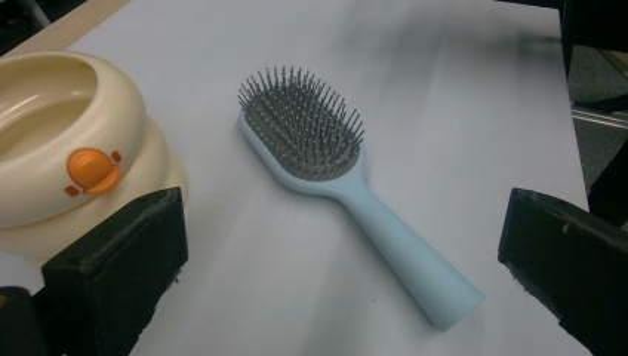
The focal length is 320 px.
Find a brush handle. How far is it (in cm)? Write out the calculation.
Pixel: (446, 294)
Opposite edges: (351, 184), (463, 315)
Size in pixels = sqrt((463 - 351)^2 + (315 - 184)^2) = 172 px
Real size ≈ 9.8 cm
Depth = focal length * real size / size in pixels = 320 * 9.8 / 172 = 18.2 cm
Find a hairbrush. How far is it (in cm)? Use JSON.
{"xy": [301, 129], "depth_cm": 23.4}
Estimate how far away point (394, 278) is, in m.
0.200
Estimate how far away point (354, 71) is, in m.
0.318
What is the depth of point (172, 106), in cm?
29.2
